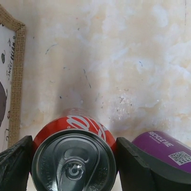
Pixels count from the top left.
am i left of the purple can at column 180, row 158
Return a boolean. True
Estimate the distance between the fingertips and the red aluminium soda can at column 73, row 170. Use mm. Distance is 35 mm.
